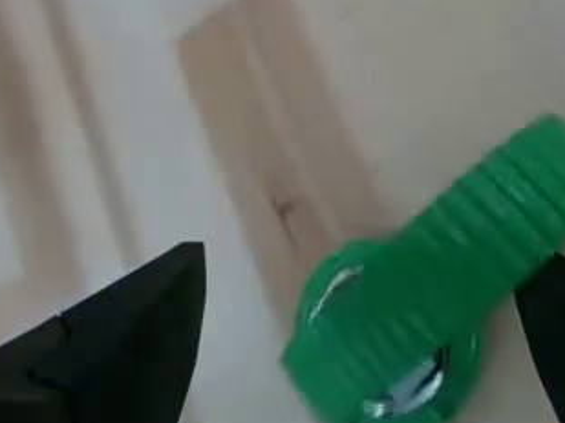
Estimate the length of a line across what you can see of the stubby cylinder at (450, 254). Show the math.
True size ≈ 7.0 cm
Edge pixels: (324, 422), (556, 115)
Size in the image = √((556 − 324)² + (422 − 115)²) = 385 px
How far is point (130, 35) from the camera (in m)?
0.179
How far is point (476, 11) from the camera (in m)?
0.130
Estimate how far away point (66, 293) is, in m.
0.188
